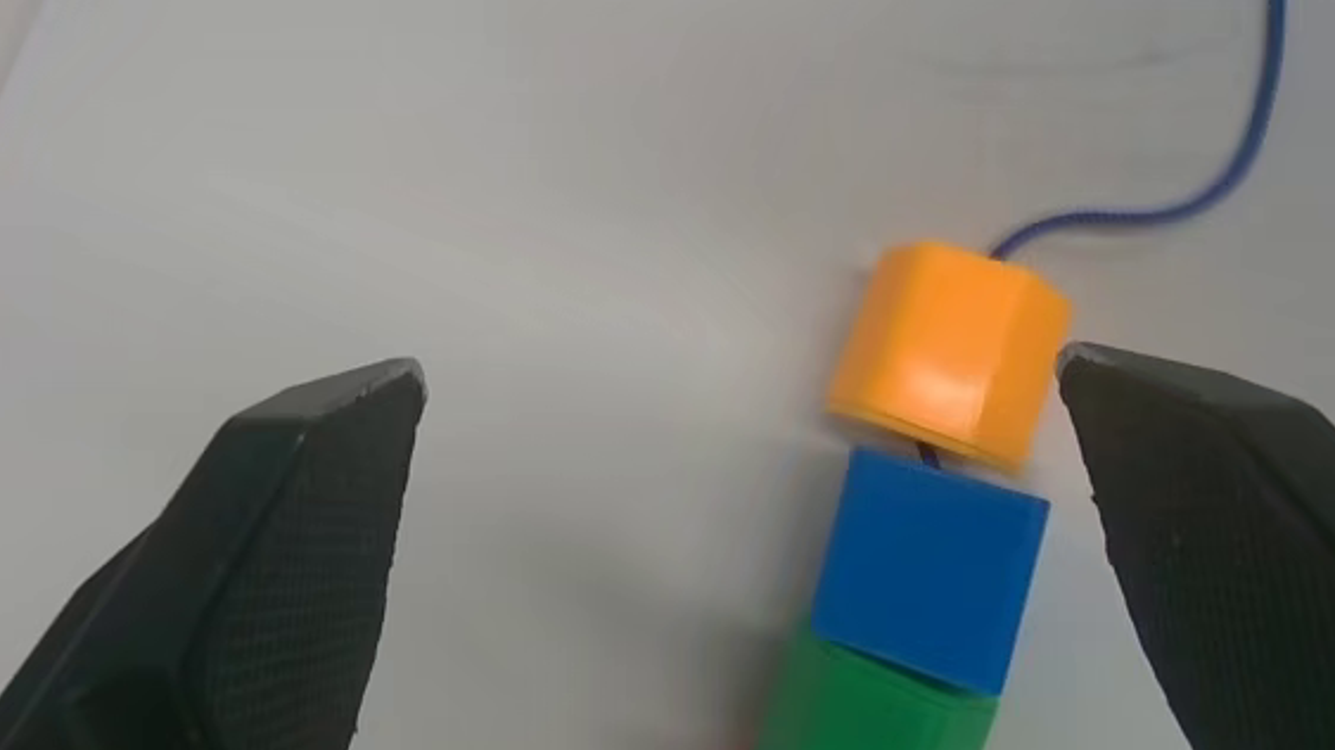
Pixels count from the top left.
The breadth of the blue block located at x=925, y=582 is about 0.035 m.
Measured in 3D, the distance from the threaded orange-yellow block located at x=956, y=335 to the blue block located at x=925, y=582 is 0.047 m.
